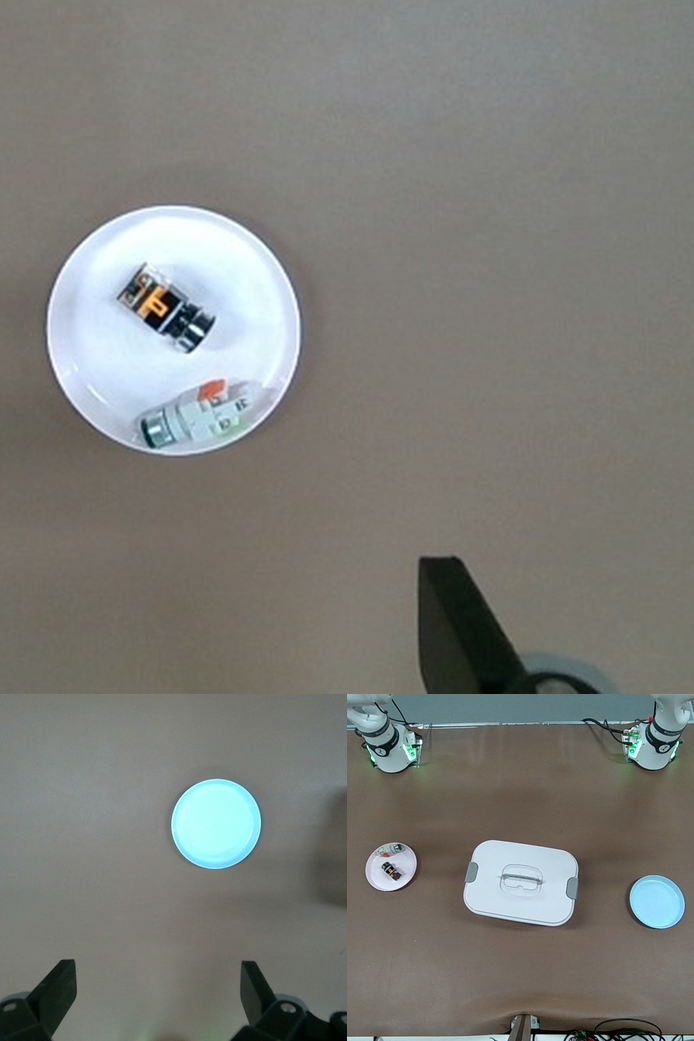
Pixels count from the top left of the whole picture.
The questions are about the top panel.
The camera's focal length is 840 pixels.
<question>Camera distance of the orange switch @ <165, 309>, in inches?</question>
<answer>Roughly 23.4 in from the viewpoint.</answer>
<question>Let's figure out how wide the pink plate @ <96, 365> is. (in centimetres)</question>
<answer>18.7 cm</answer>
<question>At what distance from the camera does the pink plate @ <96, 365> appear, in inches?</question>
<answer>24.8 in or so.</answer>
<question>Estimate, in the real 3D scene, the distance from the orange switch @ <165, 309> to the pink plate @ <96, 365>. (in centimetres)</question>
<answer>8.0 cm or so.</answer>
